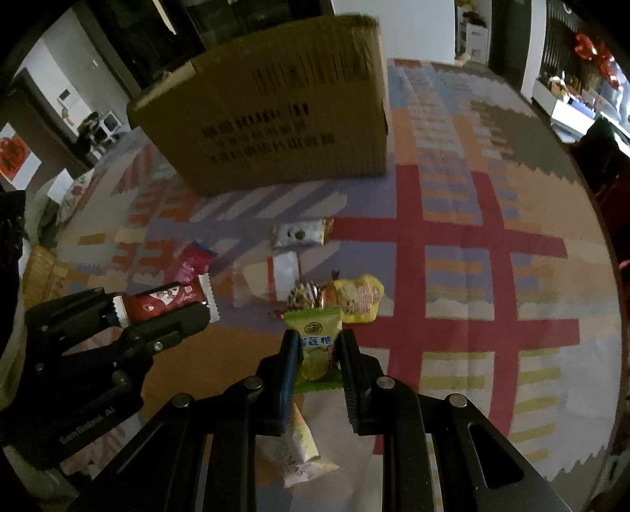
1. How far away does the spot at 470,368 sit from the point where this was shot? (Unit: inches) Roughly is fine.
6 in
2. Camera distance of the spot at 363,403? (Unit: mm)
71 mm
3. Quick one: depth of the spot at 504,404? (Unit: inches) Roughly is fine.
5 in
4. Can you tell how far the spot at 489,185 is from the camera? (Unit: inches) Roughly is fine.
8 in
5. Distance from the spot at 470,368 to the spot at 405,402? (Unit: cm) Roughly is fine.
12 cm
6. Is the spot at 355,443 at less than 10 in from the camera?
yes
